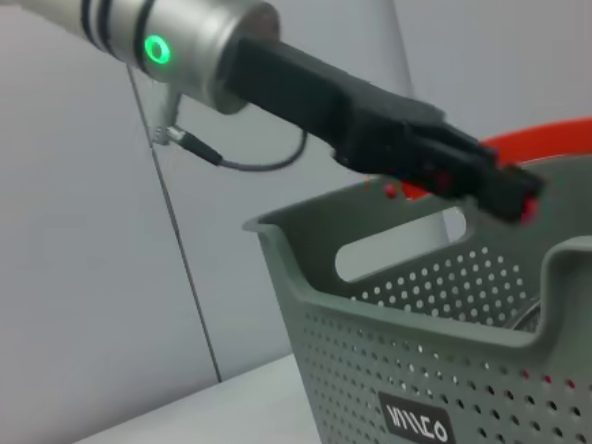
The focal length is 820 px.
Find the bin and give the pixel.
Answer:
[478,372]

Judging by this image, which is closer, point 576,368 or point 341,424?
point 576,368

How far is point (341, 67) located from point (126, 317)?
1.153ft

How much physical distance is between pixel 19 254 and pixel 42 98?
15.3 centimetres

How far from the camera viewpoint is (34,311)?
2.645 feet

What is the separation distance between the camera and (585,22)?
0.641 metres

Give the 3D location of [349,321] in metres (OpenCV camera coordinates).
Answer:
(0.027, 0.049, 0.409)

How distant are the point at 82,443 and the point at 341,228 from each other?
0.401 m

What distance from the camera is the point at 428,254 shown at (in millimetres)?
590

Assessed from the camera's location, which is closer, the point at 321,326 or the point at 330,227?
the point at 321,326

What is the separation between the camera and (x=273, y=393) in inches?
31.15

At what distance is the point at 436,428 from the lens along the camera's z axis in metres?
0.371

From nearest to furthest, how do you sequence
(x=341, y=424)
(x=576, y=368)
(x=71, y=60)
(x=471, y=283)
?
(x=576, y=368) < (x=341, y=424) < (x=471, y=283) < (x=71, y=60)

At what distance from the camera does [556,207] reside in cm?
59.9

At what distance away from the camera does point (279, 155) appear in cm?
88.3

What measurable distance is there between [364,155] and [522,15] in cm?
36.9

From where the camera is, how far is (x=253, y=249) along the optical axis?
881mm

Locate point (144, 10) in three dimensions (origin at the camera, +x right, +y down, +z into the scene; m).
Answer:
(-0.077, -0.108, 0.421)
